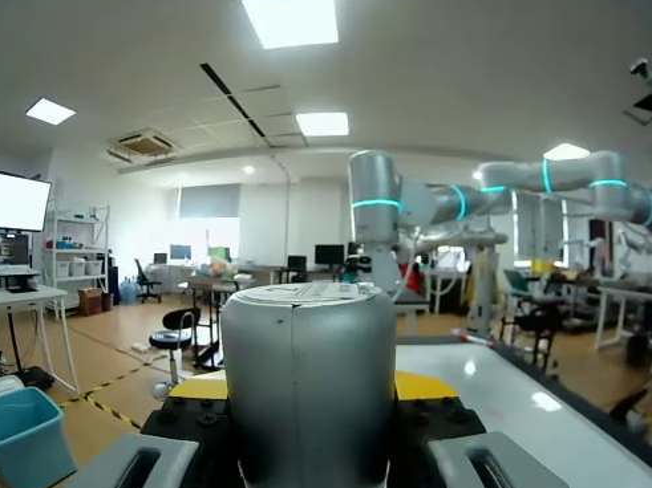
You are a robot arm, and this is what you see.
<question>In three-dimensional space, how far apart are the spot at pixel column 517, row 255 and the spot at pixel column 526, row 385? (Unit: feet)</question>
<answer>15.2 feet</answer>
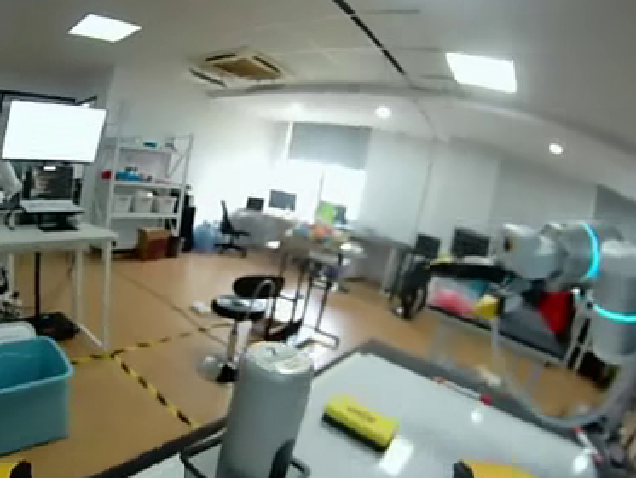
<question>In three-dimensional space, how far apart are the spot at pixel column 479, row 132 and the spot at pixel column 389, row 260? (Unit: feet)</question>
<answer>7.4 feet</answer>
